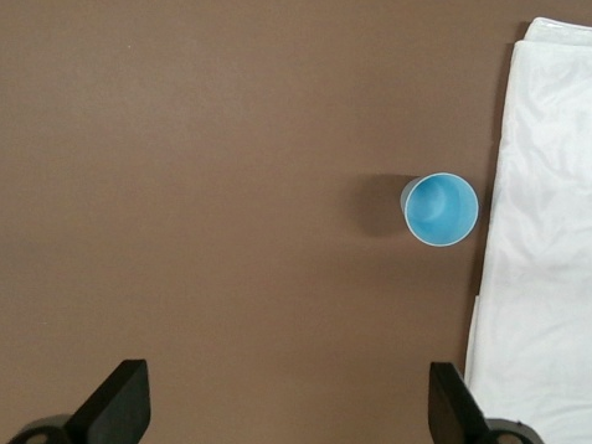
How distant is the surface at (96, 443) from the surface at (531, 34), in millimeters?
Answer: ~587 mm
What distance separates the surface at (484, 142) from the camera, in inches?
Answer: Approximately 22.0 in.
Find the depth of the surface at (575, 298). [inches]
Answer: 22.6 in, roughly.
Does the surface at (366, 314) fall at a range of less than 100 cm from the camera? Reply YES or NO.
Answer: YES
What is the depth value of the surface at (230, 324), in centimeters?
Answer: Maybe 60.7 cm.
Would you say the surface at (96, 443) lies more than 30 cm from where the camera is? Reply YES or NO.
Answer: NO
